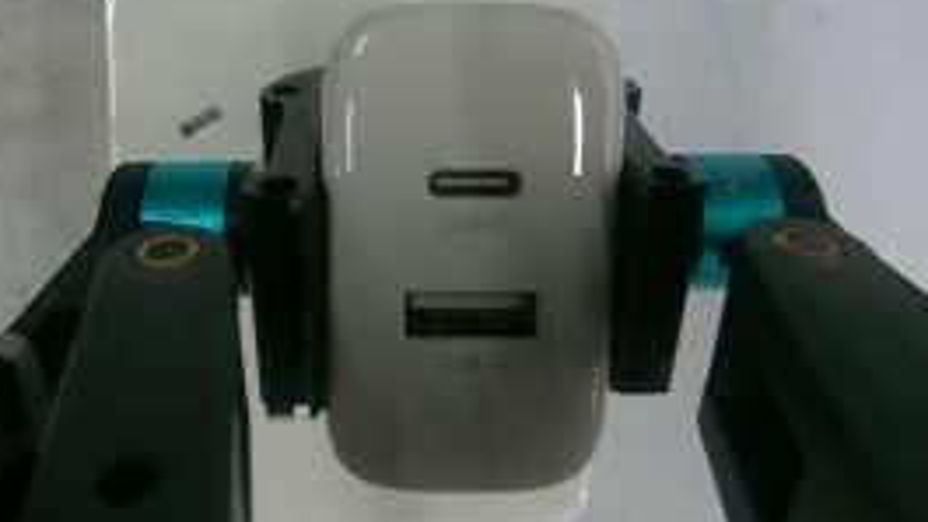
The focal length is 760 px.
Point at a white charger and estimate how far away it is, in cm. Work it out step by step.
Pixel: (471, 145)
Endpoints: (472, 5), (472, 488)
Span in pixels = 488 - 5 = 483 px
Physical span ≈ 6.1 cm
Distance from the camera = focal length · physical span / span in pixels = 760 · 6.1 / 483 = 9.6 cm
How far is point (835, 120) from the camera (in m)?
0.17
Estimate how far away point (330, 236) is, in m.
0.09
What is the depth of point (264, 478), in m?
0.14
